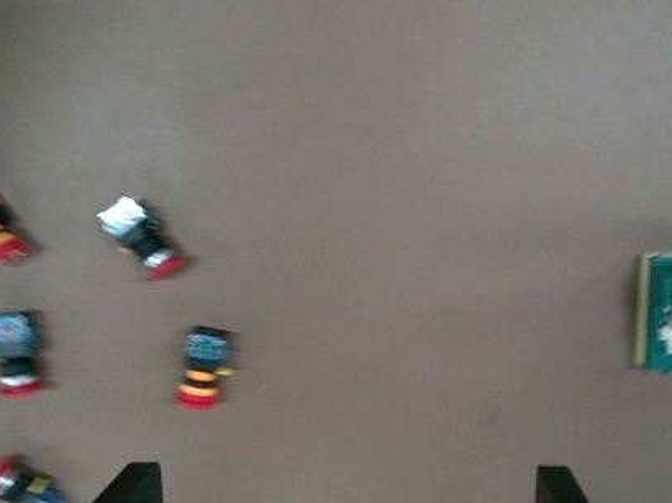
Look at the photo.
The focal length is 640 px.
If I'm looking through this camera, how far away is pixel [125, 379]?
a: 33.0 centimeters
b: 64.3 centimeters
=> b
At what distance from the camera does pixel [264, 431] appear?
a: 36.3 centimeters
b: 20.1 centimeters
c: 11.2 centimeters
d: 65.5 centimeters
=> d
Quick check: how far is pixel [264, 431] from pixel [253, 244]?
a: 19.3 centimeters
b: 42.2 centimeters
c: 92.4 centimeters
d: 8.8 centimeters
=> a
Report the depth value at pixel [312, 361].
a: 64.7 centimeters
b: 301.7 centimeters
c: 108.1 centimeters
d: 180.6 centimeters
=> a
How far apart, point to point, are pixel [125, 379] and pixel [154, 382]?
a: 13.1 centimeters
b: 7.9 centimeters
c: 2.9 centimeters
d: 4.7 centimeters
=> c
